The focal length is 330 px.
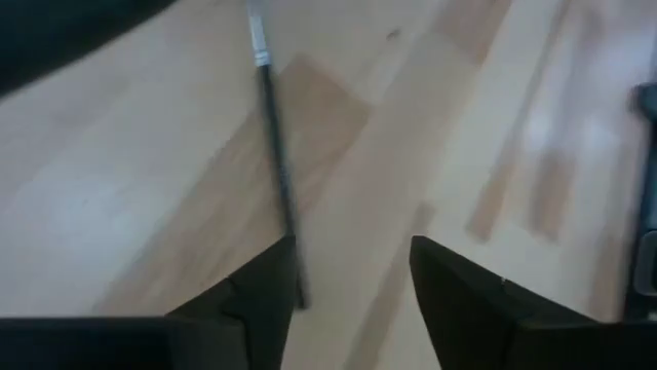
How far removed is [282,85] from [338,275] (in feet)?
0.297

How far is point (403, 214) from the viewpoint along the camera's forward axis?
6.35 inches

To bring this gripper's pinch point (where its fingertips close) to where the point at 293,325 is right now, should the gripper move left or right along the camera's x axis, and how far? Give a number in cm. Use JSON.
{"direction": "left", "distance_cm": 2.5}

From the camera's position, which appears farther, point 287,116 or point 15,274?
point 287,116

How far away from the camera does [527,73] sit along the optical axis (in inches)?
8.58

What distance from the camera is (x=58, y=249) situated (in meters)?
0.113

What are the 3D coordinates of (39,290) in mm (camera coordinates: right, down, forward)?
(-96, 34, 109)

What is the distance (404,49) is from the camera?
7.37 inches

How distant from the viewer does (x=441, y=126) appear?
7.18 inches

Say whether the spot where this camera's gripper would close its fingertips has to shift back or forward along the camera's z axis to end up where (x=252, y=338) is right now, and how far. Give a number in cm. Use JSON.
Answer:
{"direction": "back", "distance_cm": 5.1}

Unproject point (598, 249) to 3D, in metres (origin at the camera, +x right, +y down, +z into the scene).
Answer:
(0.164, 0.037, 0.201)

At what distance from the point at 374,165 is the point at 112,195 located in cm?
11.0

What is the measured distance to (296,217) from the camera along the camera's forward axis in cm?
14.3

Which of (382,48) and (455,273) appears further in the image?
(382,48)

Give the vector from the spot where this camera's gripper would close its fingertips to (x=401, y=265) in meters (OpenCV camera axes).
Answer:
(0.023, 0.017, 0.045)

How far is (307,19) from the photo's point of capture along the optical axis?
170mm

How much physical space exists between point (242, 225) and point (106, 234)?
4.8 centimetres

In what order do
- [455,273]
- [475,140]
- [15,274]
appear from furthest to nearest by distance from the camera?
[475,140] > [15,274] > [455,273]

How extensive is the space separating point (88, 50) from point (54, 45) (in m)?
0.011

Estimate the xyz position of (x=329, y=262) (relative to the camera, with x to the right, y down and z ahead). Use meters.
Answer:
(-0.001, 0.032, 0.143)

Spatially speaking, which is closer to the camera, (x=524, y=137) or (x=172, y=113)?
(x=172, y=113)

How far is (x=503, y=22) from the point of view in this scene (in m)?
0.223

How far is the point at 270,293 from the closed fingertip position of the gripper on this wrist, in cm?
4.6

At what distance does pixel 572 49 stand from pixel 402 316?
23.5 cm

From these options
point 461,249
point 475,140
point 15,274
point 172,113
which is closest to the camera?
point 15,274

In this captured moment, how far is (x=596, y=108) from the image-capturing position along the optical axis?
23.4 centimetres

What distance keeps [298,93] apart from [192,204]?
0.230 ft
